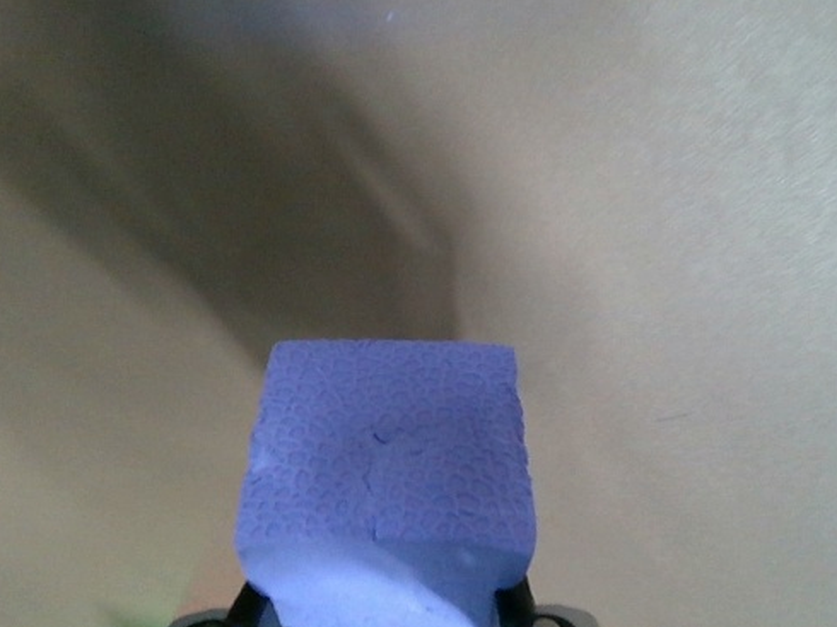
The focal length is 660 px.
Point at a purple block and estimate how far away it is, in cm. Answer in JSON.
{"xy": [388, 504], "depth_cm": 12.6}
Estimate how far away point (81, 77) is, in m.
0.193
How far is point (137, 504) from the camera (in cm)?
27.1
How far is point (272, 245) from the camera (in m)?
0.207
